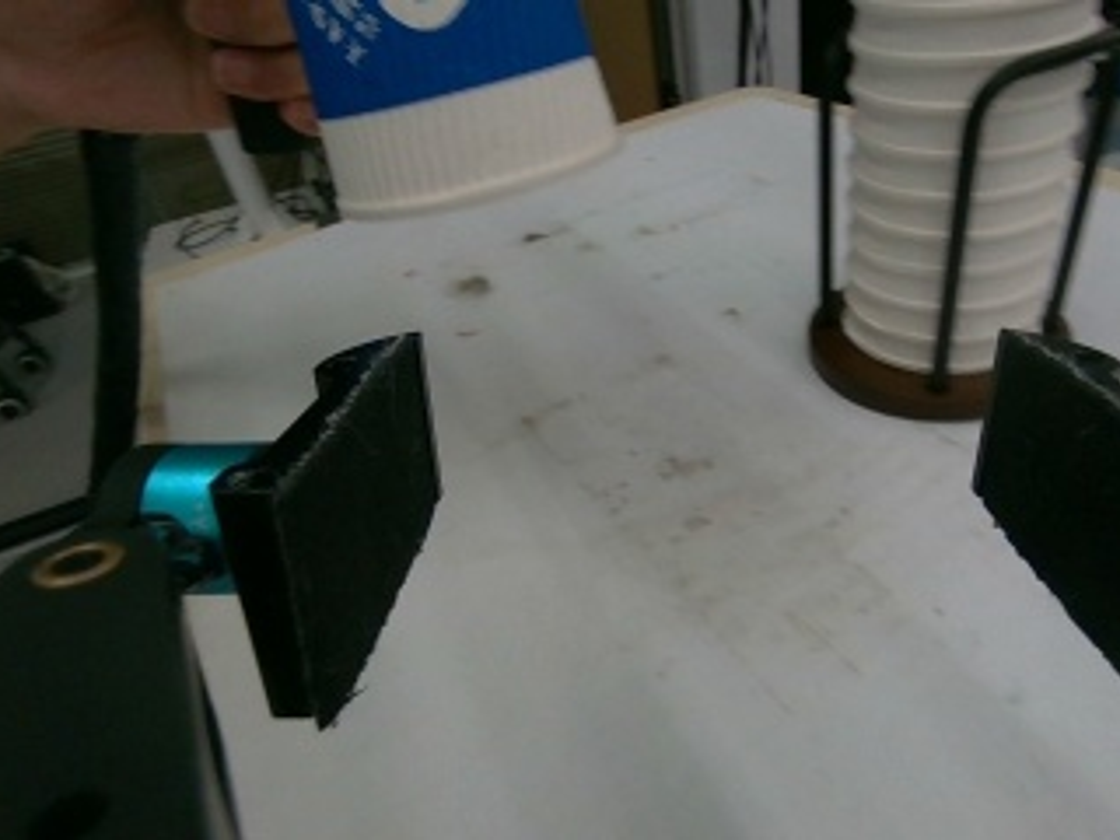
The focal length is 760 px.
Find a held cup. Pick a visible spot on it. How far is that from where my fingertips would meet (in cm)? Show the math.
Where the fingertips would meet: pixel (706, 463), depth ≈ 11.2 cm
Held cup: pixel (449, 89), depth ≈ 16.7 cm
Ahead = object depth - fingertip depth = 16.7 - 11.2 = 5.5 cm
Right of the fingertips ≈ -5.2 cm
Down from the fingertips ≈ -7.9 cm
Distance = √(ahead² + right² + down²) = √(5.5² + (-5.2)² + (-7.9)²) = 10.9 cm
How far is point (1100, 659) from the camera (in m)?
0.20
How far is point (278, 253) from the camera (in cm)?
51.9
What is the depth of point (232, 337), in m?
0.43
